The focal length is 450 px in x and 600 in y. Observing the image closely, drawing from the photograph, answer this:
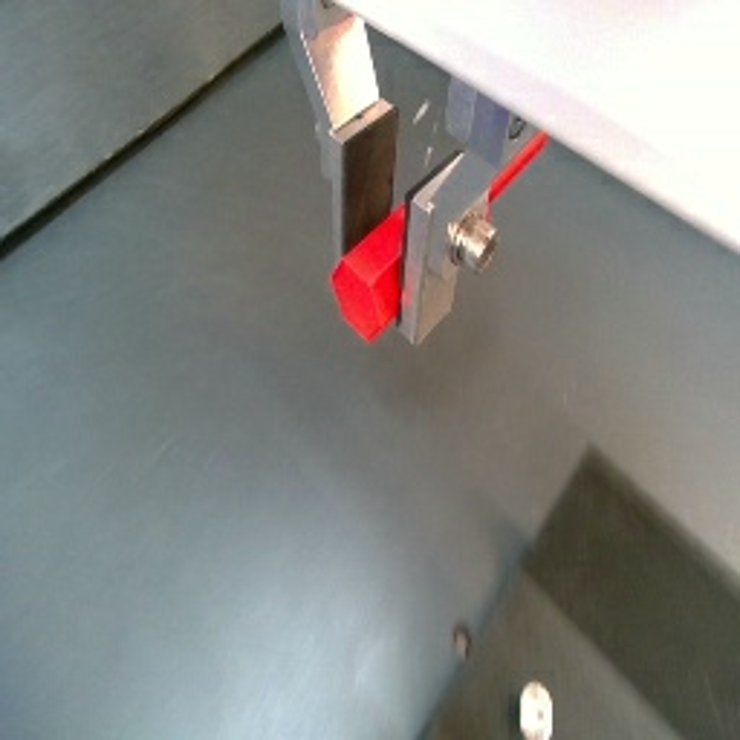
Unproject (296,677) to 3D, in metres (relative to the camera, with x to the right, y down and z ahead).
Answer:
(-0.022, 0.078, 0.154)

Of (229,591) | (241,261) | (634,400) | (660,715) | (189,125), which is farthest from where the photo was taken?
(189,125)

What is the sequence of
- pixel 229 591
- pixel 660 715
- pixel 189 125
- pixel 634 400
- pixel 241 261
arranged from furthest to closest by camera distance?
pixel 189 125 → pixel 241 261 → pixel 634 400 → pixel 229 591 → pixel 660 715

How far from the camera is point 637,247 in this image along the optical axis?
8.68 inches

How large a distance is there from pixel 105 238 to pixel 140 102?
2.77 inches

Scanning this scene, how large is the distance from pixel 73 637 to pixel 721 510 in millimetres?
242

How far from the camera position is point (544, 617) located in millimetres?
151

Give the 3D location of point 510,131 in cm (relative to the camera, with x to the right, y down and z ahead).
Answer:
(3.3, -4.0, 10.0)

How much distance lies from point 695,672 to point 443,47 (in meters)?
0.14

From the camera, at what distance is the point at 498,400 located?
0.19 meters

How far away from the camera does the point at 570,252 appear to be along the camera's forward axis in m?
0.22

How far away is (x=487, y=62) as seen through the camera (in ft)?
0.24

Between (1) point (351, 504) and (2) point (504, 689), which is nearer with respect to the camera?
(2) point (504, 689)

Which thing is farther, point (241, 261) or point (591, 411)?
point (241, 261)

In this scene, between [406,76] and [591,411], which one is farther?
[406,76]

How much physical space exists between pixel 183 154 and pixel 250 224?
0.07m

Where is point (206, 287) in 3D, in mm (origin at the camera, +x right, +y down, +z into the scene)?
(-78, -32, 227)

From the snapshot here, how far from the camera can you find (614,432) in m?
0.18

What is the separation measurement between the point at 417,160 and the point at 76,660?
23.4 cm

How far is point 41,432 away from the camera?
0.20 metres

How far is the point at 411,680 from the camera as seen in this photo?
152mm

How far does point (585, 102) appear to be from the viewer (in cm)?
6.6

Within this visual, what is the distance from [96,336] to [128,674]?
12.1cm
